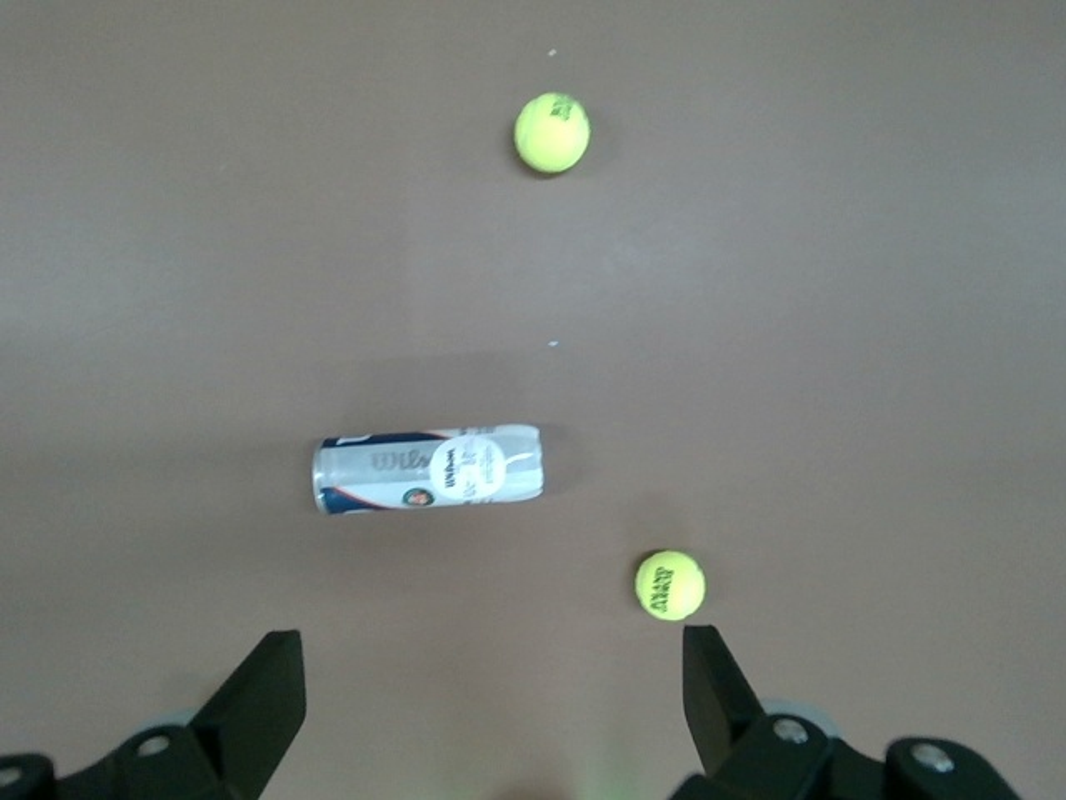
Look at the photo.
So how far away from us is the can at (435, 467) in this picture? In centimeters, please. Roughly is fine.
Its depth is about 60 centimeters.
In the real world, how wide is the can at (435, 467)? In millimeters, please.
It measures about 73 millimeters.
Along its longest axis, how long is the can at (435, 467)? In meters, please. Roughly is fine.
Roughly 0.21 meters at its longest.
